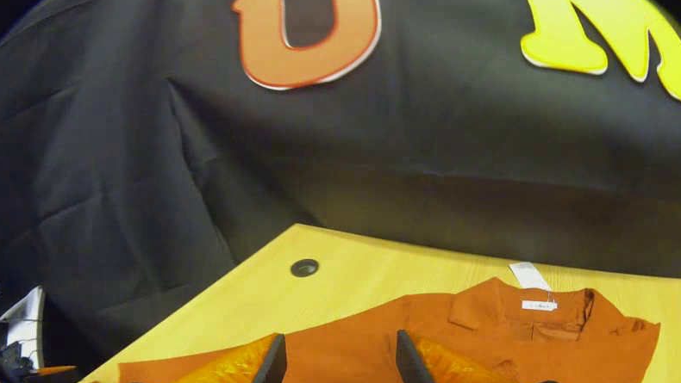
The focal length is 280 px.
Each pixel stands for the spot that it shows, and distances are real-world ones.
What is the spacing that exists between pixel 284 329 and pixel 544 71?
525 mm

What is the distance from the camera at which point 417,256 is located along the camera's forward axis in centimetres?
48.4

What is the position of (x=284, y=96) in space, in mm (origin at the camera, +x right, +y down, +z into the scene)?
(-91, -181, 432)

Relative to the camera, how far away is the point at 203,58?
1.478ft

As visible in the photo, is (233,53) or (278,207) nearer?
(233,53)

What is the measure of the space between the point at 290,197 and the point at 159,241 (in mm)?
411

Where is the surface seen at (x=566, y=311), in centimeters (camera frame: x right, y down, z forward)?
(33.1, 18.2, 26.3)

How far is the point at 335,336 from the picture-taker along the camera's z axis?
32.1 centimetres

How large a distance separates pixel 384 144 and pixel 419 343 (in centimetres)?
33.3

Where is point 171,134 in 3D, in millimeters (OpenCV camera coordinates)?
(-379, -159, 537)

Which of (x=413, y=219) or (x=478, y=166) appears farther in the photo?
(x=413, y=219)

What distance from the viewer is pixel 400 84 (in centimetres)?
34.8

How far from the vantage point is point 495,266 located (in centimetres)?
41.6

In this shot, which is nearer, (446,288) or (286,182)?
(446,288)

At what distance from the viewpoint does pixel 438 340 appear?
0.924 ft

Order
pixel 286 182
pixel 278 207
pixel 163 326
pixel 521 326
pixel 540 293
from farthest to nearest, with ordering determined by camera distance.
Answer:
pixel 278 207
pixel 286 182
pixel 163 326
pixel 540 293
pixel 521 326

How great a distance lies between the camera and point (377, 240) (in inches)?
21.58

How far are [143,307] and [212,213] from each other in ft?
1.58

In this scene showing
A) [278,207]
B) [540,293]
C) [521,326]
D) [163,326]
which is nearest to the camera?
[521,326]

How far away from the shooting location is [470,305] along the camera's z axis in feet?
1.07

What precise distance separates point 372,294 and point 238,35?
0.57 meters

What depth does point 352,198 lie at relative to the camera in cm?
50.7

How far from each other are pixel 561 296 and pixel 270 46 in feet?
2.14
